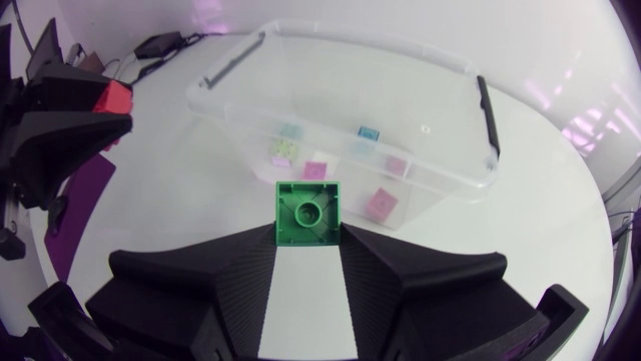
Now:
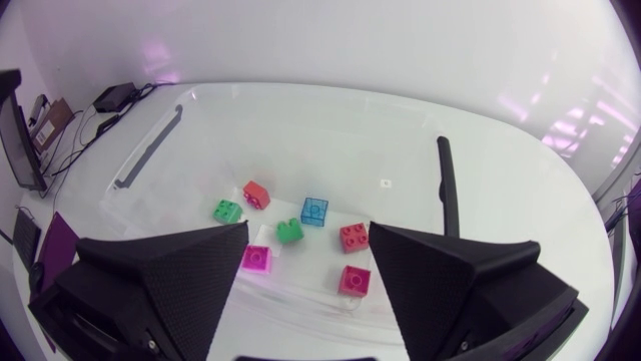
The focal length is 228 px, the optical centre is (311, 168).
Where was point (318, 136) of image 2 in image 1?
[383, 70]
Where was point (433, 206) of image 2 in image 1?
[474, 116]
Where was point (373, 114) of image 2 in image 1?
[428, 56]
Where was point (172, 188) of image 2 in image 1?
[246, 101]
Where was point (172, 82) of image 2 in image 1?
[221, 33]
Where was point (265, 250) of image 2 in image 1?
[324, 166]
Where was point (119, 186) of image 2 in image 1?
[207, 83]
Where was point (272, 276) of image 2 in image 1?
hidden
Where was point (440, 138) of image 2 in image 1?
[478, 77]
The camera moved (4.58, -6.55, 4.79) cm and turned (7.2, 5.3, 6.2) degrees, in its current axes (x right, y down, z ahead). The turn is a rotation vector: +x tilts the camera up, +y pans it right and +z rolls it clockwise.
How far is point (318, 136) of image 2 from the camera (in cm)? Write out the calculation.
In image 1: (383, 70)
Lens distortion: too large to triangulate
Depth by eye ≈ 22.9 cm
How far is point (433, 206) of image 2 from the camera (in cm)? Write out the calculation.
In image 1: (474, 116)
Lens distortion: too large to triangulate
Depth by eye ≈ 13.4 cm
